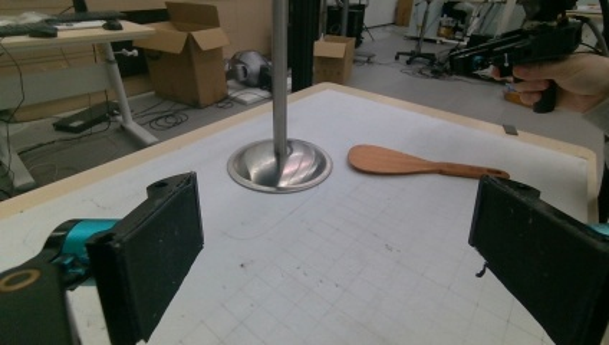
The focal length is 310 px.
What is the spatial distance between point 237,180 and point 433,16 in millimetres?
4422

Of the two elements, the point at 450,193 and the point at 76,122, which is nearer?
the point at 450,193

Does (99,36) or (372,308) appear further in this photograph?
(99,36)

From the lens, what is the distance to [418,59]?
363.3 centimetres

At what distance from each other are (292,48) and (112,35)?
3.125 feet

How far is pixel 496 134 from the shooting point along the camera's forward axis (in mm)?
574

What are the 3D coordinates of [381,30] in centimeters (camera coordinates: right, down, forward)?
(116.1, -214.5, 470.8)

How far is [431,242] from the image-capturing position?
328mm

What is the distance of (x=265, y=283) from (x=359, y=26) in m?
3.937

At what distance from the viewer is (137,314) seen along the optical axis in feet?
0.203

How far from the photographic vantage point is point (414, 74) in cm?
320.9

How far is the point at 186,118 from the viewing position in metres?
2.086

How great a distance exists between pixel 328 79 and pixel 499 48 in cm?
241.6

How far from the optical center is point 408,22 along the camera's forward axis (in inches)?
187.33

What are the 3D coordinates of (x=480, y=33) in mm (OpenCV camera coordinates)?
(1790, -1413, 3152)

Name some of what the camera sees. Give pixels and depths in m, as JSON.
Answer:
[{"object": "cardboard boxes", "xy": [187, 49], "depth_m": 2.040}]

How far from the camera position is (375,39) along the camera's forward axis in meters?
4.461

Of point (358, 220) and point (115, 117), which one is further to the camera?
point (115, 117)
